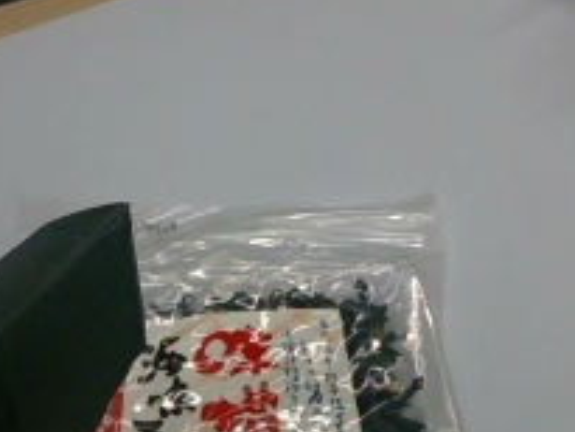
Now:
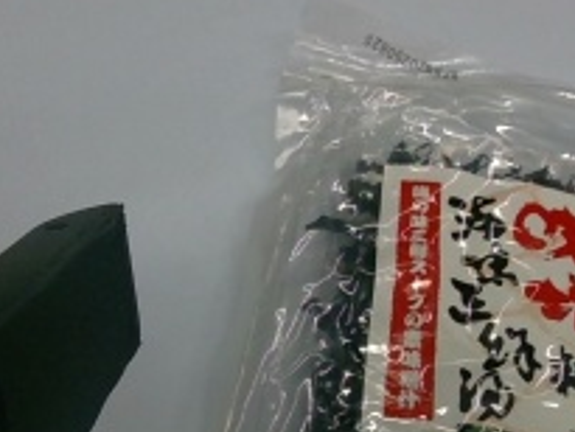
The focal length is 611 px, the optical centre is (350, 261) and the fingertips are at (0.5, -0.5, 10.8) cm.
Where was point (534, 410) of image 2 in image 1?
out of view
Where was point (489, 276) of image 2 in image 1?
[169, 409]
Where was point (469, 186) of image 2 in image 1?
[155, 332]
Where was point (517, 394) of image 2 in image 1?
out of view
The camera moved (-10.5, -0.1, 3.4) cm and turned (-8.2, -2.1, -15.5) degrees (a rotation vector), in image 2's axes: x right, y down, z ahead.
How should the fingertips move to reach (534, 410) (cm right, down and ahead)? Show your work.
In image 1: out of view, so can't triangulate
Estimated depth ≈ 16.4 cm
Right of the camera = (x − centre x) × depth / focal length = (534 − 350) × 16.4 / 611 = 4.9 cm
Down from the camera = (y − centre y) × depth / focal length = (410 − 261) × 16.4 / 611 = 4.0 cm
From the fingertips = (right, down, depth) − fingertips = (4.9, 4.0, 16.4) − (0.5, -0.5, 10.8) = (4.4, 4.5, 5.6) cm
Between the fingers? no
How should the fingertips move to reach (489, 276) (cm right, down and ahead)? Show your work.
In image 1: (169, 409)
Lens distortion: small
Corrected for the turn = (169, 409) rotated by (8.2, 2.1, 15.5) degrees = (176, 270)
Parallax in x = 176 − 489 = -313 px
Pixels from centre = 176 − 350 = -174 px
Depth = (focal length × move right − pixels from centre × move ahead) / parallax = (611 × (-10.5) − (-174) × 3.4) / (-313) = (-6415.5 − (-591.6)) / (-313) = -5823.9 / (-313) = 18.6 cm
Right of the camera = (x − centre x) × depth / focal length = (489 − 350) × 18.6 / 611 = 4.2 cm
Down from the camera = (y − centre y) × depth / focal length = (276 − 261) × 18.6 / 611 = 0.5 cm
From the fingertips = (right, down, depth) − fingertips = (4.2, 0.5, 18.6) − (0.5, -0.5, 10.8) = (3.7, 1.0, 7.8) cm
Between the fingers? no
